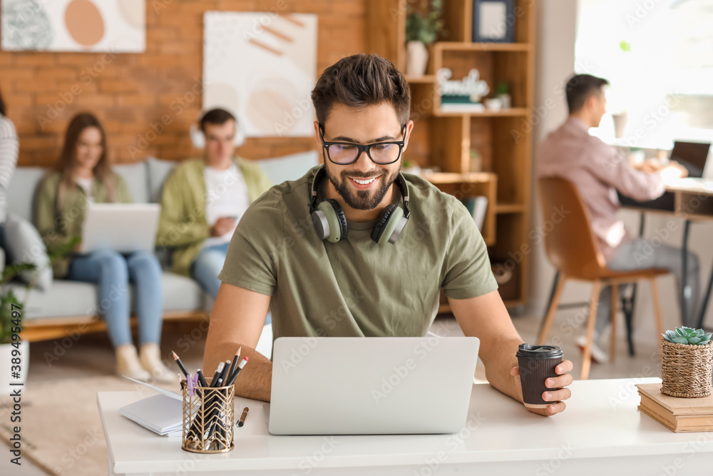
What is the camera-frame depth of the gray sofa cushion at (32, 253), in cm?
347.3
